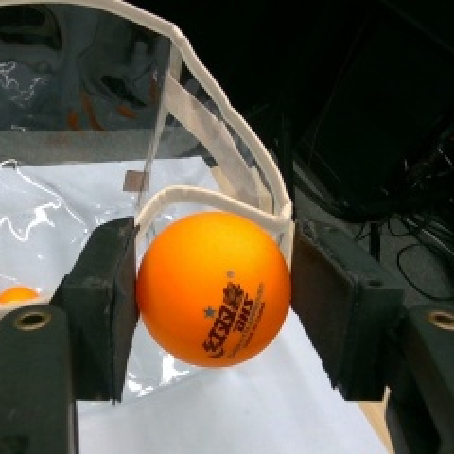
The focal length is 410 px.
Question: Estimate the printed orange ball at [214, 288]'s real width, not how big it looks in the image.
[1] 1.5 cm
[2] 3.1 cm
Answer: [2]

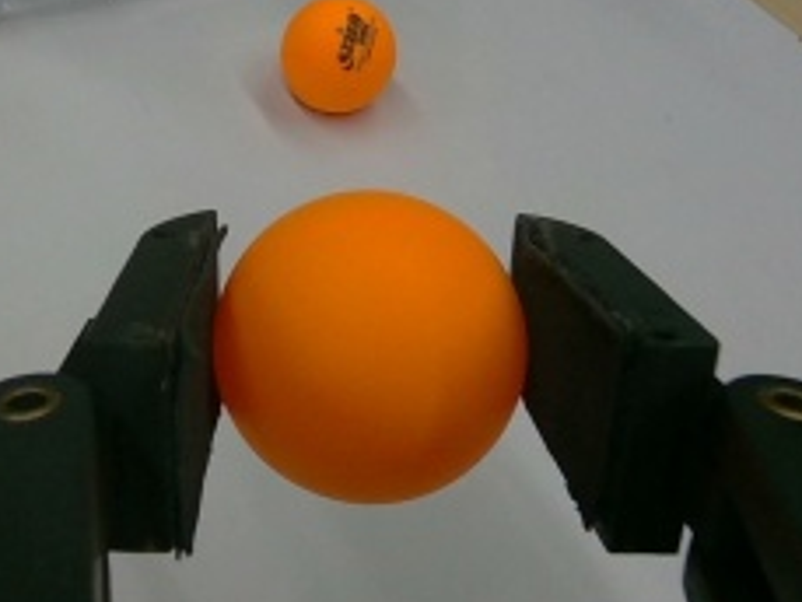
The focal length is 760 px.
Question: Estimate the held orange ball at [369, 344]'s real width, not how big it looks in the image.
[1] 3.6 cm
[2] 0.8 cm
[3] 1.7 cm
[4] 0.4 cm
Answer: [1]

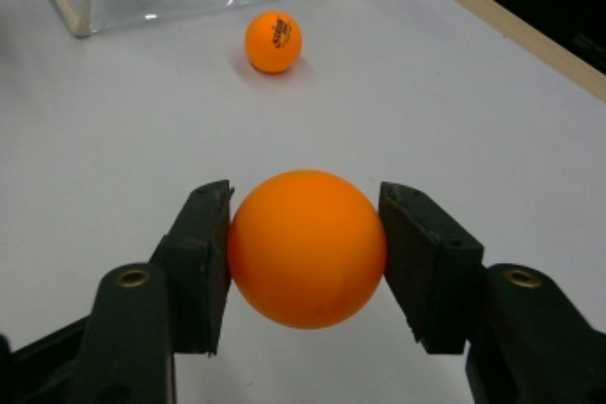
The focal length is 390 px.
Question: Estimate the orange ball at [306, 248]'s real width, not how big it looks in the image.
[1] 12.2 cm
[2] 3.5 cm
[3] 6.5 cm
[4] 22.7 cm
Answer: [2]

